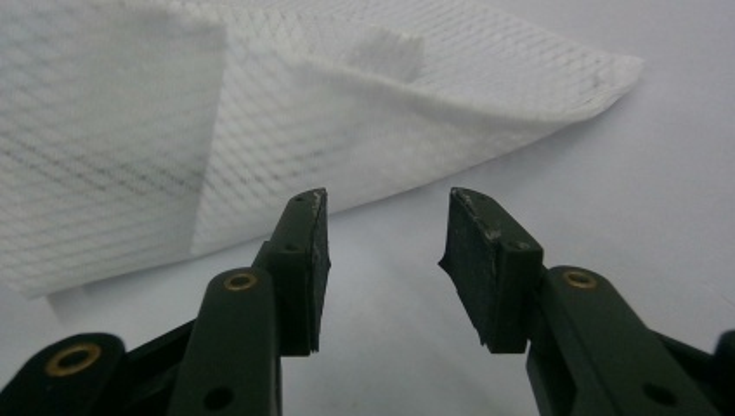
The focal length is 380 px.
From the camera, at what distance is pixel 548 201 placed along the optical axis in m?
0.154

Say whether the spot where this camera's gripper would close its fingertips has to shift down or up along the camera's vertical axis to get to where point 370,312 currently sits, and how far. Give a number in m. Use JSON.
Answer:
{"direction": "down", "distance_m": 0.035}

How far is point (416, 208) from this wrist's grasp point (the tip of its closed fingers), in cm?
5.3

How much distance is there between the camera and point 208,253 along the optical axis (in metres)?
0.172

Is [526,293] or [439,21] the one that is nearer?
[526,293]

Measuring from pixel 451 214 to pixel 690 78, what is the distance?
15.2 centimetres

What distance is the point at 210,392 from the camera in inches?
1.85

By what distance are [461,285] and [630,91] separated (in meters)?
0.143

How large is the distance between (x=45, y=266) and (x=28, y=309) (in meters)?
0.037

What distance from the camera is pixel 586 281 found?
2.77 inches

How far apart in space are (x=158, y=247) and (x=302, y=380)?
0.088m

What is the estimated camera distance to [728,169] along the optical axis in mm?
146

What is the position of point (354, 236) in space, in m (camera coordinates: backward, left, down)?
(-0.163, 0.005, 0.012)

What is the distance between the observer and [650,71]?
0.172 meters

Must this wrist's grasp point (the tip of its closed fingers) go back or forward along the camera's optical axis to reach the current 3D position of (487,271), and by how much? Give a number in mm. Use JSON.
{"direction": "back", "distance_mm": 35}

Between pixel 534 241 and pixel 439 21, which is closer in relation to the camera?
pixel 534 241

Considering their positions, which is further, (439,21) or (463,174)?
(439,21)

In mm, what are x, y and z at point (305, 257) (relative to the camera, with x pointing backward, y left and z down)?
(-71, 11, 9)

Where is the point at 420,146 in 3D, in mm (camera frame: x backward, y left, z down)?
(-166, -23, -27)

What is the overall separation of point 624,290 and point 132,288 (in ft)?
0.667

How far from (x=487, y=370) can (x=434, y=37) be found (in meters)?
0.169

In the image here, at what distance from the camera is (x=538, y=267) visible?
0.238 feet

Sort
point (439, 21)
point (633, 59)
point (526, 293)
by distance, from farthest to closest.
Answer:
point (439, 21) > point (633, 59) > point (526, 293)

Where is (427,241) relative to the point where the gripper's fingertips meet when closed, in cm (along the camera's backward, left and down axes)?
(-4.4, -1.6, 0.8)

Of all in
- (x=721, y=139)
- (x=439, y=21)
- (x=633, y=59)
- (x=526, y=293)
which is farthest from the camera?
(x=439, y=21)

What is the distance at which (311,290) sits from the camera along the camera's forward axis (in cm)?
7.3

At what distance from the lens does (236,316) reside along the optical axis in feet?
0.198
